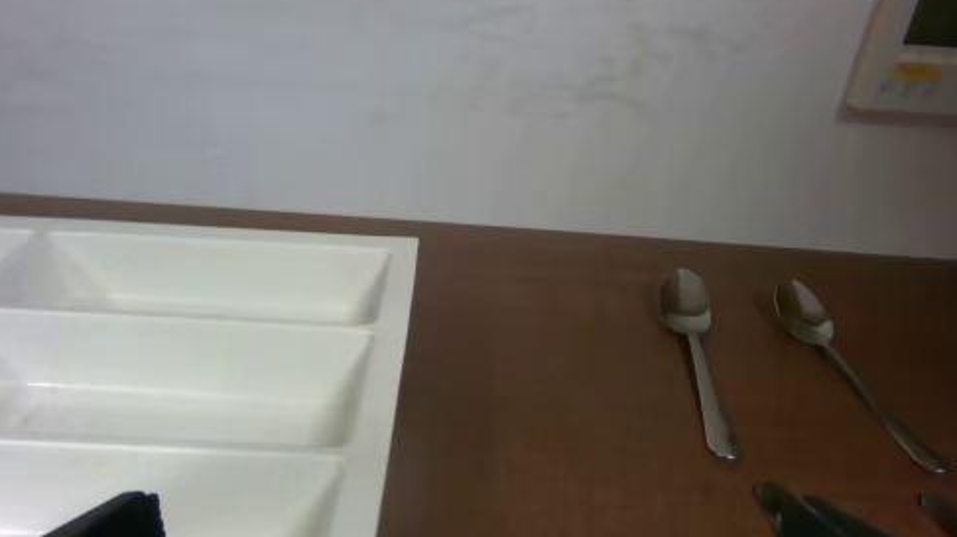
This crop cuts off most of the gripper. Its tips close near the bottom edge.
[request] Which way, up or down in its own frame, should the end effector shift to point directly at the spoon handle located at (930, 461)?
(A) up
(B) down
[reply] B
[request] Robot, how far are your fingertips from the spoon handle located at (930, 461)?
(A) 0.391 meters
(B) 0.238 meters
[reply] A
